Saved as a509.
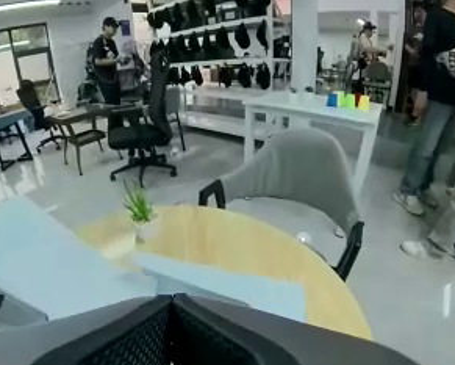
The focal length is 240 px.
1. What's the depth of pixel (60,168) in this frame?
2.44 m
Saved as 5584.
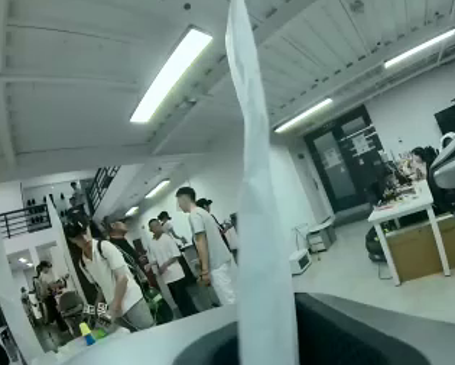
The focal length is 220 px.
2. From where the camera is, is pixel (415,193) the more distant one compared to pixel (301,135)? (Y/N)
N
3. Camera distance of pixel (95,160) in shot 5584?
3.20 m
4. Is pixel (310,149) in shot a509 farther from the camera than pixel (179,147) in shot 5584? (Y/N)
N
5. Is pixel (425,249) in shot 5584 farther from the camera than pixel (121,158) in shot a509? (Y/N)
N
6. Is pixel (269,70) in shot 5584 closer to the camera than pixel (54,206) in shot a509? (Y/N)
N
